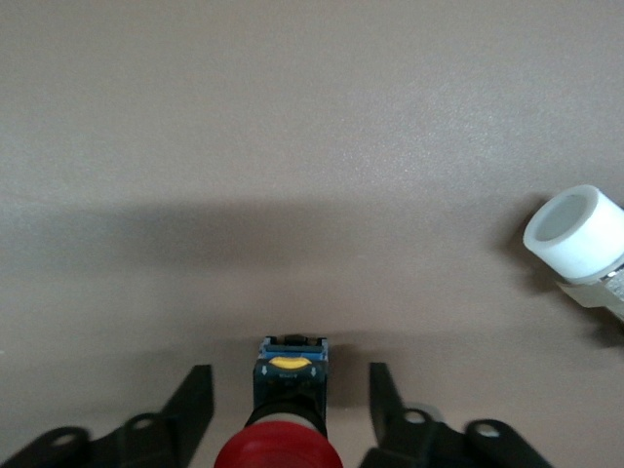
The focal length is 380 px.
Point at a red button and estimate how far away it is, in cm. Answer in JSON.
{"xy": [278, 451], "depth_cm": 10.1}
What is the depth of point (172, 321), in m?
0.180
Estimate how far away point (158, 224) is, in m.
0.174
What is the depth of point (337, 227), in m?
0.174
